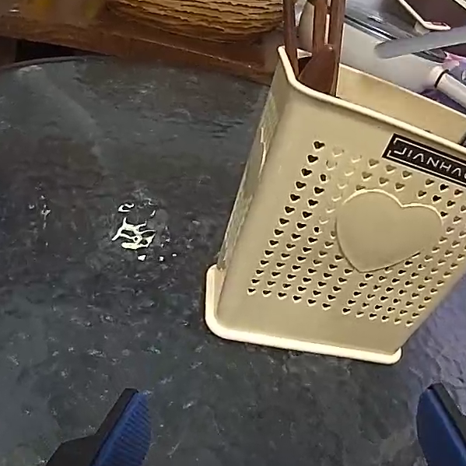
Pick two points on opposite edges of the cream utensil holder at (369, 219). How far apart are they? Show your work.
Real size ≈ 16.8 cm
Opposite edges: (332, 354), (416, 94)
Size in pixels = √((416 − 332)² + (354 − 94)²) = 273 px
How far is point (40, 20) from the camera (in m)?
0.606
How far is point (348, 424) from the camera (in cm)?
26.5
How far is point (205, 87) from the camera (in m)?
0.584
